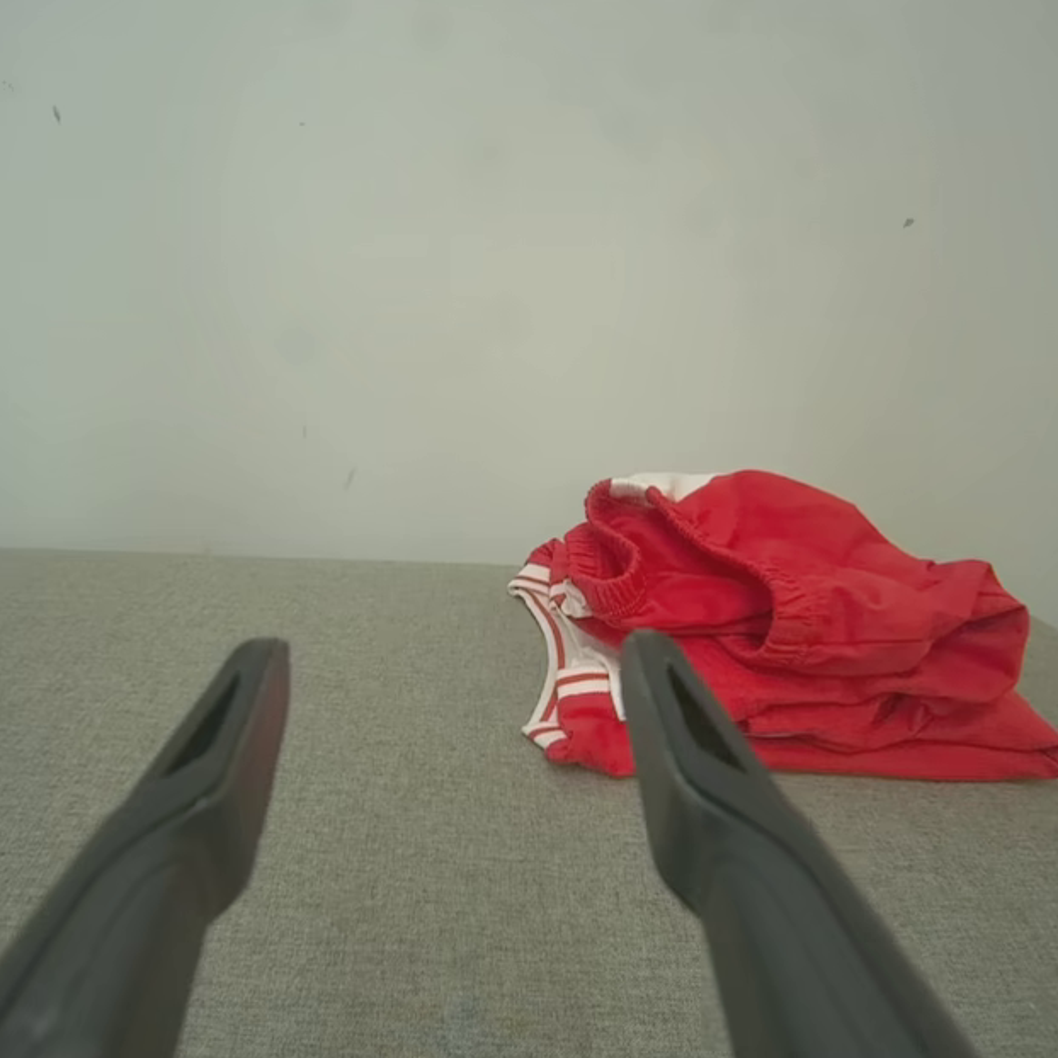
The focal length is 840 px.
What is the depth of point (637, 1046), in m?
0.22
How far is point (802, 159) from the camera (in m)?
0.51
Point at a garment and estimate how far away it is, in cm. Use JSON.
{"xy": [849, 640], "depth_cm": 30.2}
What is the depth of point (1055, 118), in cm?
49.5
